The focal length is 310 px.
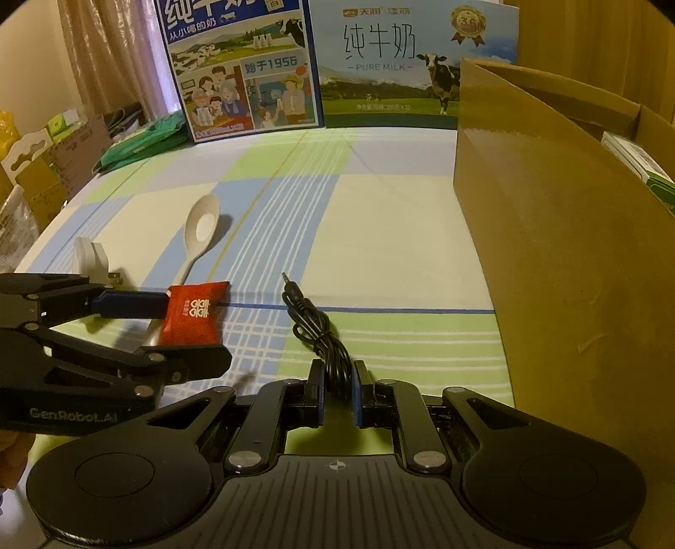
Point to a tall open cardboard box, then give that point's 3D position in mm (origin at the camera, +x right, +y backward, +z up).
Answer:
(570, 254), at (85, -92, 14)

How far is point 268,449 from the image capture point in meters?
0.06

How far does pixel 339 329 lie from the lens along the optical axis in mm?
193

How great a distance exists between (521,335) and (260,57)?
0.44 meters

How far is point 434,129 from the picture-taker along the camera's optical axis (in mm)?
386

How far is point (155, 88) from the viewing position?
1.10 metres

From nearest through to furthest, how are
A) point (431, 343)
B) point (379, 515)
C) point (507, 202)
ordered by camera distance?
point (379, 515) < point (507, 202) < point (431, 343)

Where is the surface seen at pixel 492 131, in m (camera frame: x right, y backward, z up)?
(0.094, -0.156, 0.096)

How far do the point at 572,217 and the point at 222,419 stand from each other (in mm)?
131

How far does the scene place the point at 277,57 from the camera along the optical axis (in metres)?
0.34

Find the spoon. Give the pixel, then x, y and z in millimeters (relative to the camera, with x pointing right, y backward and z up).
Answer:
(203, 228), at (-121, -266, 58)

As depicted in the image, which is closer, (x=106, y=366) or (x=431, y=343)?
(x=106, y=366)

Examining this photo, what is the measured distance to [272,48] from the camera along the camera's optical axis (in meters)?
0.33

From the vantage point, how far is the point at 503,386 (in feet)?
0.50

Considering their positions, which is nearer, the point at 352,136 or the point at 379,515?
the point at 379,515

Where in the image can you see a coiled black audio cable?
(312,321)

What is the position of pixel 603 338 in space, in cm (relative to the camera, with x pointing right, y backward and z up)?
(8.3, -7.1, -1.4)

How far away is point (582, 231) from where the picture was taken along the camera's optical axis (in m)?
0.08

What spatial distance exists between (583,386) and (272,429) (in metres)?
0.10

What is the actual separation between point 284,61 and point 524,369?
1.447 feet
